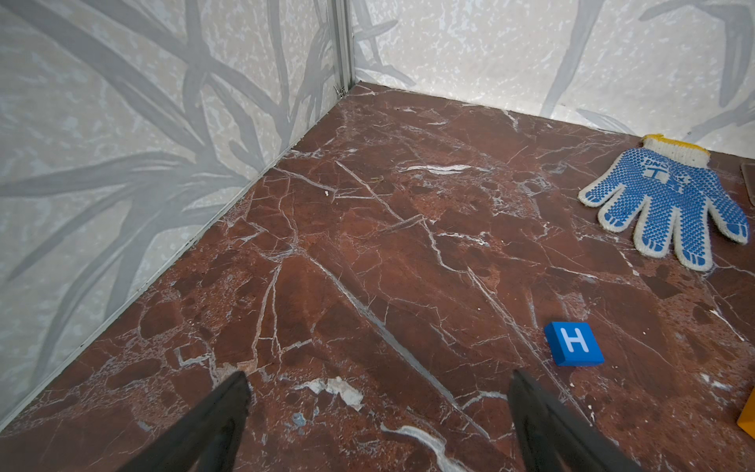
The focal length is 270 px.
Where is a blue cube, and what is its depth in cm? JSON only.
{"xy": [575, 349], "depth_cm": 20.9}
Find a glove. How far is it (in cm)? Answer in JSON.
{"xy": [659, 182], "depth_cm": 33.0}
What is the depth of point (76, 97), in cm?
23.1
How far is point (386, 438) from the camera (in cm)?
19.0
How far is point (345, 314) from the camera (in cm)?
24.5
